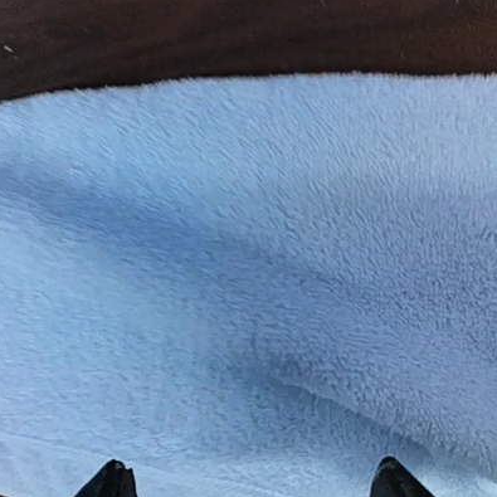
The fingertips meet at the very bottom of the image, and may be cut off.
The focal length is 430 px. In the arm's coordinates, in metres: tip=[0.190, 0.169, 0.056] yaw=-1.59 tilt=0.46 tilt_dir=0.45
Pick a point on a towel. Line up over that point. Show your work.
Towel: at (247, 290)
Where the gripper would land: (278, 419)
Offset right in the picture ≈ -0.010 m
Offset up in the picture ≈ 0.044 m
Picture right, in the arm's axes = (cos(yaw), sin(yaw)) = (cos(-1.59), sin(-1.59)) = (-0.019, -1.000)
Picture up, in the arm's axes = (-sin(yaw), cos(yaw)) = (1.000, -0.019)
Move = offset right * picture right + offset up * picture up = -0.010 * (-0.019, -1.000) + 0.044 * (1.000, -0.019) = (0.044, 0.009) m
Goal = tip + move = (0.190, 0.169) + (0.044, 0.009) = (0.234, 0.178) m
Distance to move = sqrt(0.044^2 + 0.009^2) = 0.045 m
Lined up to begin with (within 0.02 m)? 0.045 >= 0.02, so no
